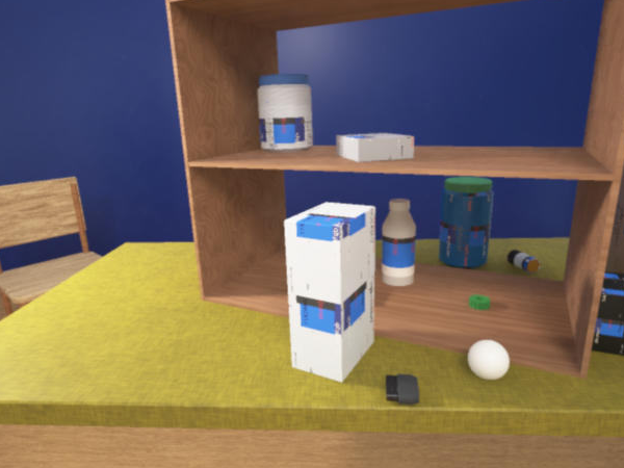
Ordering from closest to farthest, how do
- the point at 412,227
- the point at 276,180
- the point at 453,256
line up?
1. the point at 412,227
2. the point at 453,256
3. the point at 276,180

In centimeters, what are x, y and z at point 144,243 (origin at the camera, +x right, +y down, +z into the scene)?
(-37.4, 2.2, 94.8)

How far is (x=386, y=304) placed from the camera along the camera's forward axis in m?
0.60

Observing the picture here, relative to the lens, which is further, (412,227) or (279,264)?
(279,264)

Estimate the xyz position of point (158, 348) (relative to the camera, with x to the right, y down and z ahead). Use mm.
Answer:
(-188, 141, 521)

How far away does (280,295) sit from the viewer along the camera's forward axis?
25.36 inches

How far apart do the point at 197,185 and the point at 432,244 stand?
49.5cm

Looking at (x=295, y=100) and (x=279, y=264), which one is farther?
(x=279, y=264)

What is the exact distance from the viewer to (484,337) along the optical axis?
510 millimetres

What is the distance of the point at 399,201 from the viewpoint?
0.65 meters

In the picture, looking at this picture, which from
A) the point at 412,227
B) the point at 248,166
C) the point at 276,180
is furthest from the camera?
the point at 276,180

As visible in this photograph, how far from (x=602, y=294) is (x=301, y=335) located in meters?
0.33

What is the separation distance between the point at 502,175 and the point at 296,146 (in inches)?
13.34

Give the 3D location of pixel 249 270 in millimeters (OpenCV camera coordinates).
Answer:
(-111, 65, 749)

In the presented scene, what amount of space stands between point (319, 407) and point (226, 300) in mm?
272

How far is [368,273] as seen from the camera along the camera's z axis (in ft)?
1.56

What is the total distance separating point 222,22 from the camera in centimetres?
62.7

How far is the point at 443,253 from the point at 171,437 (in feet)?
4.29

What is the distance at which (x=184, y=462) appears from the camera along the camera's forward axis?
144.3cm

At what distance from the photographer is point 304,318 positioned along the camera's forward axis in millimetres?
447

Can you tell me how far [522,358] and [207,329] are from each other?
383 millimetres

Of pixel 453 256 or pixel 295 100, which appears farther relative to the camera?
pixel 453 256

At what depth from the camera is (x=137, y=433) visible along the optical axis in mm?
1583
